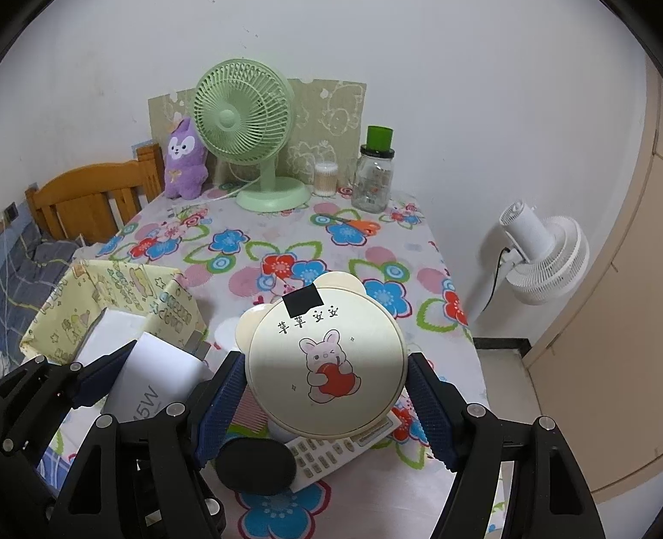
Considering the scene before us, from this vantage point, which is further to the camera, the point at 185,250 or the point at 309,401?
the point at 185,250

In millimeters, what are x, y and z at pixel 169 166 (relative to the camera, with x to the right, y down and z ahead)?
(-407, -270, 545)

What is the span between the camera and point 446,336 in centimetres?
32.1

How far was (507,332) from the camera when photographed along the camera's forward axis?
106.4cm

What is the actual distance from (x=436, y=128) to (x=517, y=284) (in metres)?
0.453

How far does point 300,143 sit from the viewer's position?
614mm

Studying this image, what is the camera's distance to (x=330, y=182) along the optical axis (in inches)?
23.72

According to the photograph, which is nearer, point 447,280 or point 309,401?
point 309,401

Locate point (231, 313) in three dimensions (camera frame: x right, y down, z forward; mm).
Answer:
(-130, 56, 326)

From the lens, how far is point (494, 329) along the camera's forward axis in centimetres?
105.6

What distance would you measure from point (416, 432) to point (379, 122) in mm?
629

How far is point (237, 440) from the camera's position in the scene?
186mm

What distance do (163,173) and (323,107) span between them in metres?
0.492

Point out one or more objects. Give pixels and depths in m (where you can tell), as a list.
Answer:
- white remote (329, 452): 0.189 m
- black disc (256, 467): 0.168 m
- glass jar (374, 177)
- floral tablecloth (286, 235): 0.477 m
- green fan (247, 123): 0.385 m
- round cream mirror case (326, 359)

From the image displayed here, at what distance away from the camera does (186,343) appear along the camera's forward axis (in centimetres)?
25.1

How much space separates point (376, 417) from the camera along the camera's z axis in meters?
0.097

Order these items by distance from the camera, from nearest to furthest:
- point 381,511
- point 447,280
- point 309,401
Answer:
point 309,401, point 381,511, point 447,280

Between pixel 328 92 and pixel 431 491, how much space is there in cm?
72.8
